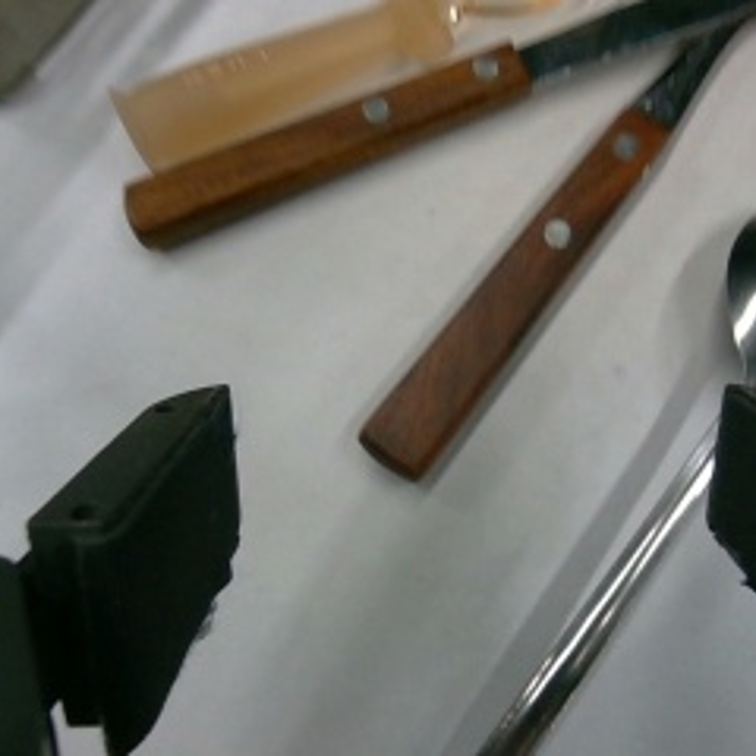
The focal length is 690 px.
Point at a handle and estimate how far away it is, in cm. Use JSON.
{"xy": [414, 423], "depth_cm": 14.0}
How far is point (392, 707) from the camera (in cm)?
13.6
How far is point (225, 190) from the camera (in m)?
0.153
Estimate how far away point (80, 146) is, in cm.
16.8
